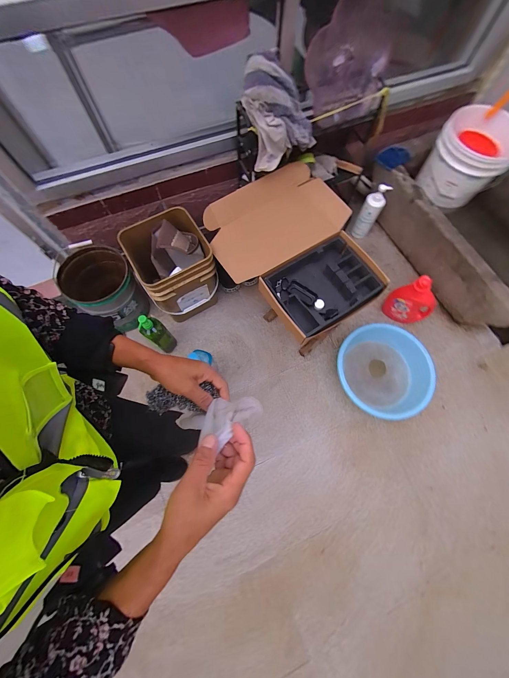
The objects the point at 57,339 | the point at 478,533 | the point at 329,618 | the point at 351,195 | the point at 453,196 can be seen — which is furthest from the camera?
the point at 351,195

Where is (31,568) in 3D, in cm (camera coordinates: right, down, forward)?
(-17.2, 17.7, 19.9)

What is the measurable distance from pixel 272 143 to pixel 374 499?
1297mm

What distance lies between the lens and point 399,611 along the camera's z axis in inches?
33.81

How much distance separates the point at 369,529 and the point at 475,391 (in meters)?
0.75

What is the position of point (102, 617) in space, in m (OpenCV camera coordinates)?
(-0.128, 0.235, 0.218)

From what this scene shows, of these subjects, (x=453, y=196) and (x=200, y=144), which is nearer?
(x=200, y=144)

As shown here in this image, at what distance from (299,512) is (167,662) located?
586 millimetres

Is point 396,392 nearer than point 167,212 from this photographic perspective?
No

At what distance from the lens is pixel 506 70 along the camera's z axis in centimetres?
103.6

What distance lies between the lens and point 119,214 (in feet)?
3.25

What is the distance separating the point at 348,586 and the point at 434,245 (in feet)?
4.34

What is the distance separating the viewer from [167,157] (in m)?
0.88

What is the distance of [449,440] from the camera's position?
1.05 m

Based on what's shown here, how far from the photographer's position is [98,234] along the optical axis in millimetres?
1026

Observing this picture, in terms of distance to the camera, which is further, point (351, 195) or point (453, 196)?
point (351, 195)

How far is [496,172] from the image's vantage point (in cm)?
100.5

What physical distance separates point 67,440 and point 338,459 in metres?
0.96

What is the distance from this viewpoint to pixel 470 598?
0.88 m

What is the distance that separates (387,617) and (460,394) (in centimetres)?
86.8

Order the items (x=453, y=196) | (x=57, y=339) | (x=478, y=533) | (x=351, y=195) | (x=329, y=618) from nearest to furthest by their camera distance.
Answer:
(x=57, y=339) → (x=329, y=618) → (x=478, y=533) → (x=453, y=196) → (x=351, y=195)

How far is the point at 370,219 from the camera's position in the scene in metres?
1.21

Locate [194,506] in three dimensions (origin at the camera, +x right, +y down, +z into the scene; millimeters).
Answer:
(-55, 153, 236)
